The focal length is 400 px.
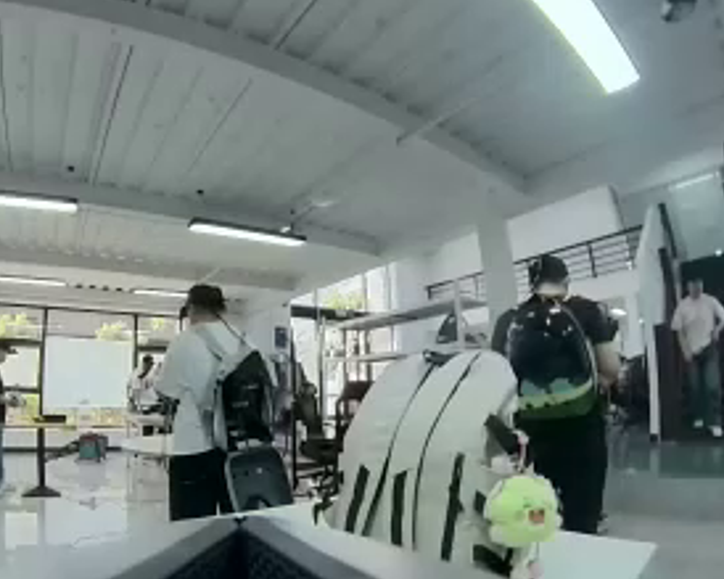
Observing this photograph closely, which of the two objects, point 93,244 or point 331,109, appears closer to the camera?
point 331,109

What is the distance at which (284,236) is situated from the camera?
11.570ft

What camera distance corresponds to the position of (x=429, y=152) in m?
2.937

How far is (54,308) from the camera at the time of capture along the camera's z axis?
3.652 meters

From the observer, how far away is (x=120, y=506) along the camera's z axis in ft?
8.867

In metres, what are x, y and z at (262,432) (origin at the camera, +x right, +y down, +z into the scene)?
(-0.418, 0.635, 1.650)

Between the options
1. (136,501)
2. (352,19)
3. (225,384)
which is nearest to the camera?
(225,384)

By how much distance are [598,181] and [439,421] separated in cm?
342.8

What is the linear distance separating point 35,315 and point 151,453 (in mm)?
3174

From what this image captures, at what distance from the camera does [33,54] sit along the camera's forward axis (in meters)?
1.494

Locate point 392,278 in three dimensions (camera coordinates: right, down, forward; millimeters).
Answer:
(426, -148, 5683)

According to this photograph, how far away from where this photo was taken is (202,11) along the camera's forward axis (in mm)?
1635

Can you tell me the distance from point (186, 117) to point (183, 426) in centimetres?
196.9

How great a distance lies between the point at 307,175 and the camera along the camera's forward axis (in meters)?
3.330

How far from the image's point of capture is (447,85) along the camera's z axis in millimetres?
2498

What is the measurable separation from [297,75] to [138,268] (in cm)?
328.2

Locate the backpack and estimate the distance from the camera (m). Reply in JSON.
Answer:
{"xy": [418, 442], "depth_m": 0.636}

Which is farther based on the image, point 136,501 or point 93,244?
point 93,244
